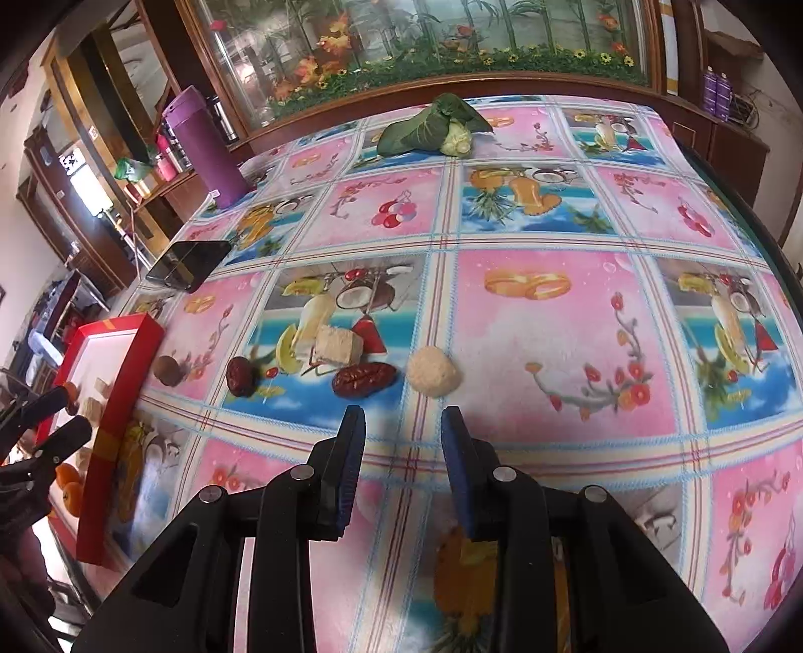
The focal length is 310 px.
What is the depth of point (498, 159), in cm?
27.6
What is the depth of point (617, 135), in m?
0.257
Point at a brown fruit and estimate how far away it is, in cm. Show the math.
Location: (355, 382)
Opposite edges: (332, 387), (396, 371)
Span in pixels = √((396 - 332)² + (387 - 371)²) = 66 px
Physical span ≈ 3.3 cm
Depth = focal length · physical span / span in pixels = 310 · 3.3 / 66 = 15.5 cm
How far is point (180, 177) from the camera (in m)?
1.126
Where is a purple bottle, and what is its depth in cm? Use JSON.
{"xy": [188, 116], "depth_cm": 27.9}
